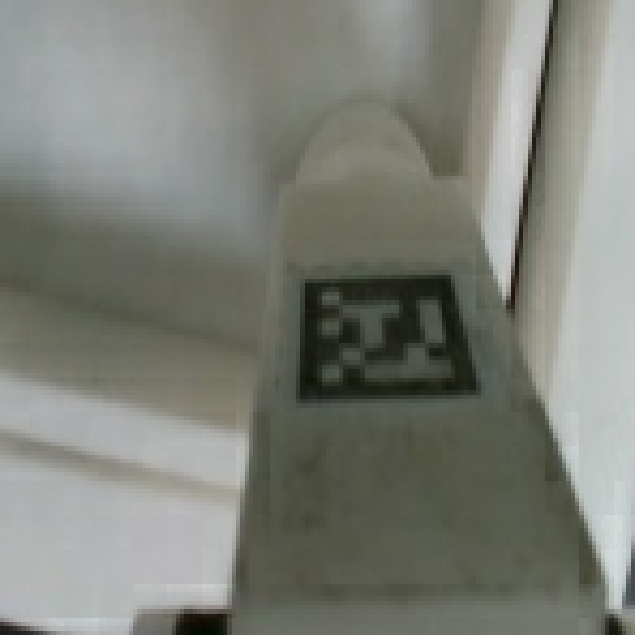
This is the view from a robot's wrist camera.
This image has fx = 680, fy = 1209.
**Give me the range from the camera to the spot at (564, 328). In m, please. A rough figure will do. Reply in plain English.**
The estimated depth of the spot at (564, 328) from the camera is 0.12 metres.

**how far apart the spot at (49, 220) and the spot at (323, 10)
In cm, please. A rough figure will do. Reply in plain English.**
A straight line from the spot at (49, 220) to the spot at (323, 10) would be 6 centimetres long.

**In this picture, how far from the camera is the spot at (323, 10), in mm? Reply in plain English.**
From where the picture was taken, the spot at (323, 10) is about 140 millimetres away.

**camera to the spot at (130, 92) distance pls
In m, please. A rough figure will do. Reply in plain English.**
The spot at (130, 92) lies at roughly 0.14 metres from the camera.

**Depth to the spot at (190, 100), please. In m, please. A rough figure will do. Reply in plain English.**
The spot at (190, 100) is at a depth of 0.14 metres.

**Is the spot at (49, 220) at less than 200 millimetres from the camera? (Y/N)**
Y

